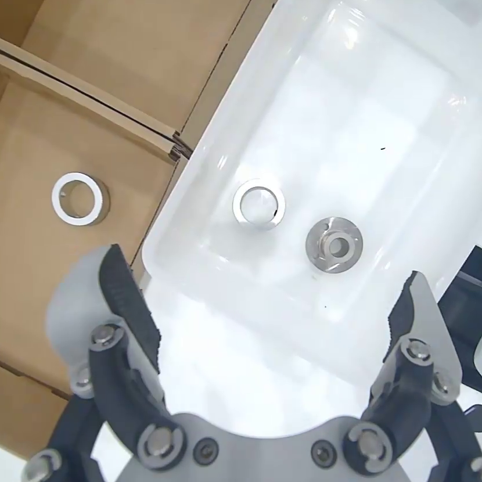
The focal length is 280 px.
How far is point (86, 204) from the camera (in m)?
0.271
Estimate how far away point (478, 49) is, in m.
0.230
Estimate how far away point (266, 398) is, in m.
0.311
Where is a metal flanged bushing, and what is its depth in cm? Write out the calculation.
Location: (63, 191)
Edge pixels: (51, 199), (108, 199)
Size in the image = 108 - 51 = 57 px
Real size: about 5.6 cm
Distance from the camera = focal length * real size / size in the image = 280 * 5.6 / 57 = 27.5 cm
